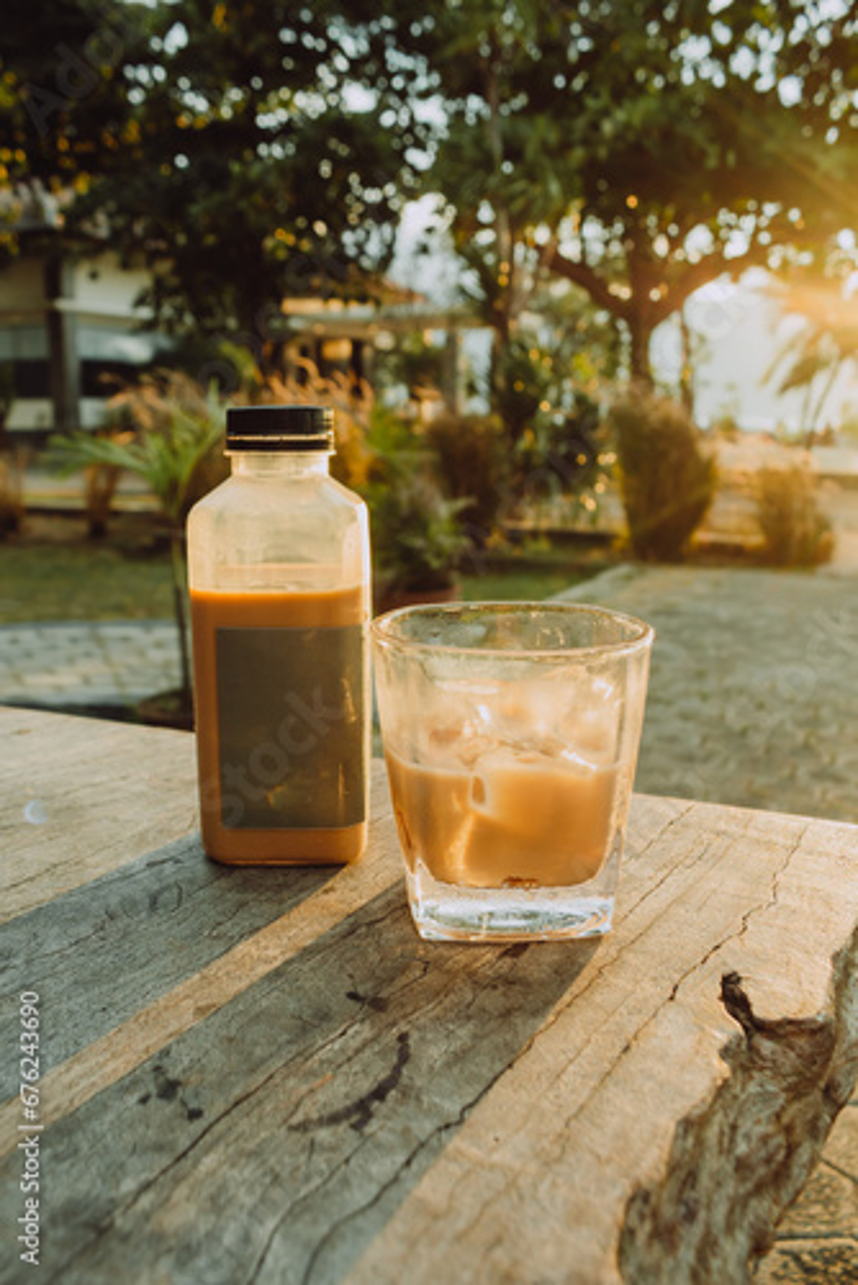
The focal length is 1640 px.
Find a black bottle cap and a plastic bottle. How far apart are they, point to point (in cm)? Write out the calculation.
Black bottle cap: pixel (278, 427), depth ≈ 53.4 cm
Plastic bottle: pixel (281, 643), depth ≈ 55.3 cm
Difference in the image plane ≈ 7.0 cm
Depth difference = 55.3 − 53.4 = 1.9 cm
Straight-line distance = √(difference in the image plane² + depth difference²) = √(7.0² + 1.9²) = 7.3 cm
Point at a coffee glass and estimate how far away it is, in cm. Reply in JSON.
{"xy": [512, 762], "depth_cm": 51.1}
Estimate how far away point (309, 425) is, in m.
0.535
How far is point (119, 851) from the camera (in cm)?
59.1
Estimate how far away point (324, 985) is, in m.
0.496
